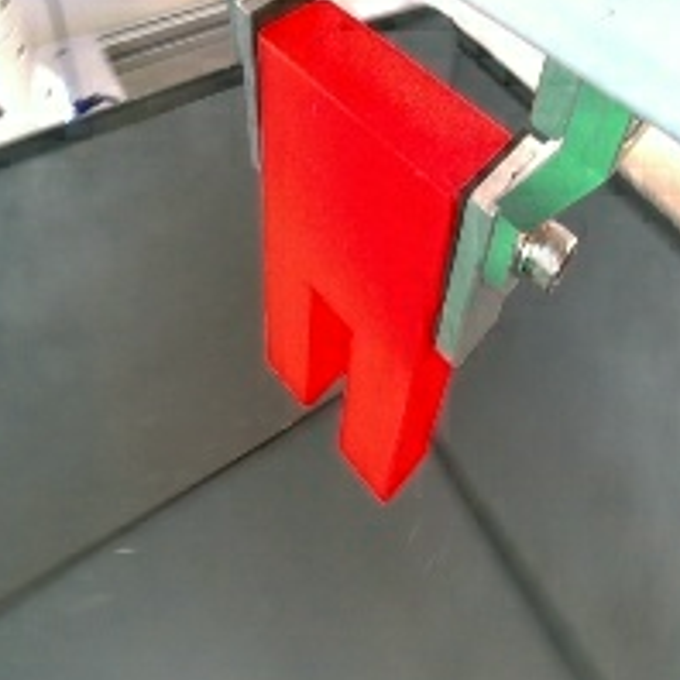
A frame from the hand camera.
What is the distance between the camera and pixel (194, 568)? Give it in centimeters. A rough figure will do.
40 cm
Determine the additional camera distance of pixel (485, 667) over pixel (431, 176). Give it in centimeters. A rough figure will do.
26 cm
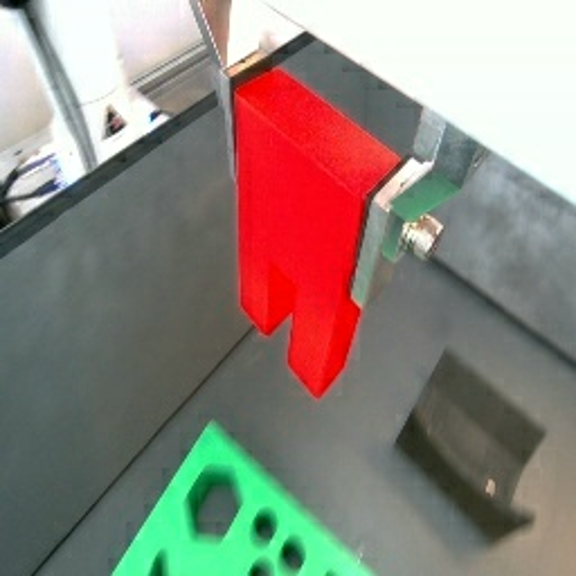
What is the distance between the camera and pixel (327, 136)? Give it in centimeters. A rough figure will do.
13 cm
Determine the additional camera distance of pixel (426, 304) over pixel (165, 228). Give it in centimeters. A rough figure will do.
9 cm
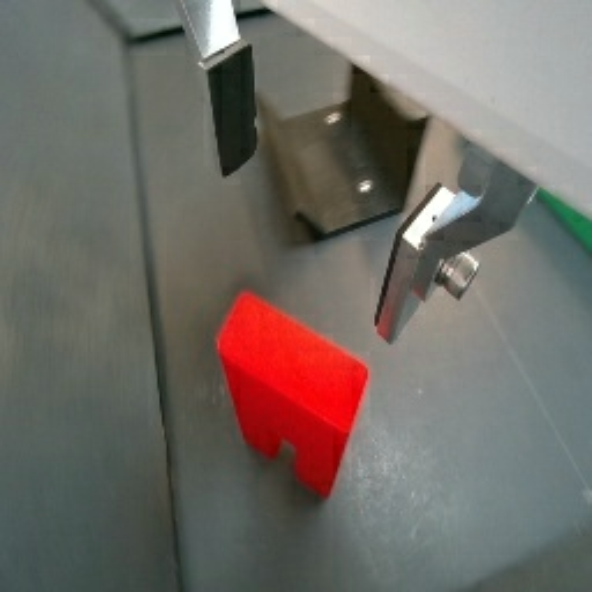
What is the distance between the camera and pixel (72, 331)? Give it in centimeters. A rough figure will do.
22 cm
Determine the additional camera distance of pixel (278, 72) over pixel (324, 512). Give it in centimeters. A rough figure will do.
19 cm
